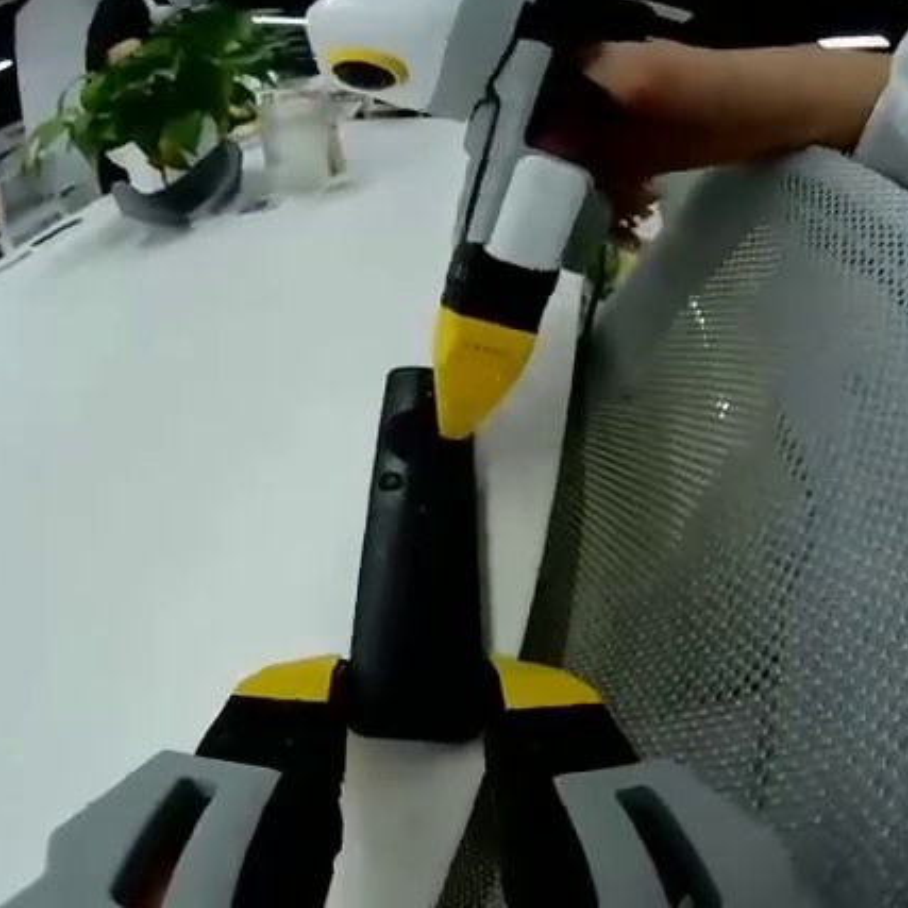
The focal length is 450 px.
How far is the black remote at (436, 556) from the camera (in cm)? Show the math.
Physical size ≈ 3.8 cm
Edges: (361, 550), (478, 560)
Size in pixels = √((478 - 361)² + (560 - 550)²) = 117 px
Depth = focal length × physical size / size in pixels = 450 × 3.8 / 117 = 14.6 cm
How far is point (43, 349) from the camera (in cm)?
28.2
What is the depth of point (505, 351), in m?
0.119
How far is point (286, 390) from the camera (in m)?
0.225
